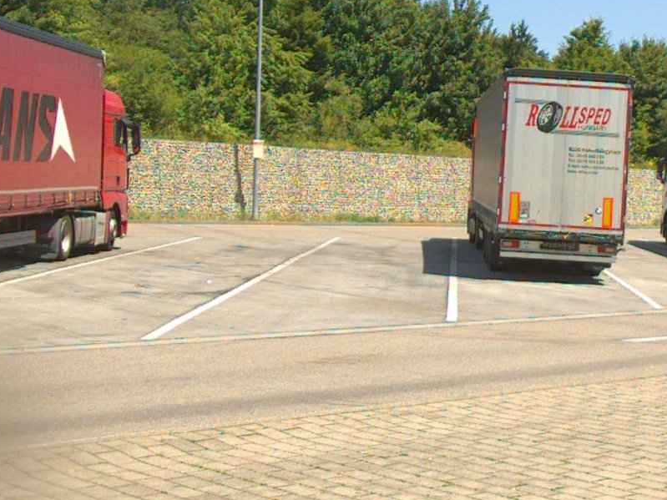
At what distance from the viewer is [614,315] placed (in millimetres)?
20208

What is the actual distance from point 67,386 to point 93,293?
378 inches

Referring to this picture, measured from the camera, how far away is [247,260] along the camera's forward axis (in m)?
28.8

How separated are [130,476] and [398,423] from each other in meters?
2.21

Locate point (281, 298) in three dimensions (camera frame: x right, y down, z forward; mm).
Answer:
(-795, 713, 21118)

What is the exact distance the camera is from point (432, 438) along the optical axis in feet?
26.9

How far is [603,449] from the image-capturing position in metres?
7.86

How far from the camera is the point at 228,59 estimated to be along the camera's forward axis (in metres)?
51.8

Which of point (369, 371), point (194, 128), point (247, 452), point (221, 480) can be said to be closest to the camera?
point (221, 480)

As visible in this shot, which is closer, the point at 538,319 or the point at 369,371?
the point at 369,371

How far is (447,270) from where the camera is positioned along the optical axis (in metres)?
28.7

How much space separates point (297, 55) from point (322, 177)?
547cm

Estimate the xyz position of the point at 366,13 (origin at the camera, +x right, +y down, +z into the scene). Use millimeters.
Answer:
(1403, -9686, 57973)

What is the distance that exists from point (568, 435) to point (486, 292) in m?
15.4

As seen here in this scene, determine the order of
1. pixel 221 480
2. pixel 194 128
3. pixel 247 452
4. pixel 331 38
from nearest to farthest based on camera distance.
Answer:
pixel 221 480, pixel 247 452, pixel 194 128, pixel 331 38

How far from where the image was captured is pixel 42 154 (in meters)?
24.6

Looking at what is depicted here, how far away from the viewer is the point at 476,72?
60683mm

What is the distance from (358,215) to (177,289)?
29761 mm

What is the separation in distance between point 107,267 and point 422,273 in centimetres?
620

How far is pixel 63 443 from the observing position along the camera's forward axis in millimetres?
7770

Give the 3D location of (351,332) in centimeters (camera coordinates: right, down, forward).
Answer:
(23, 99, 1709)

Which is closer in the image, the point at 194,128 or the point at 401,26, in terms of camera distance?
the point at 194,128

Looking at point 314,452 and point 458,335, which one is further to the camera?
point 458,335
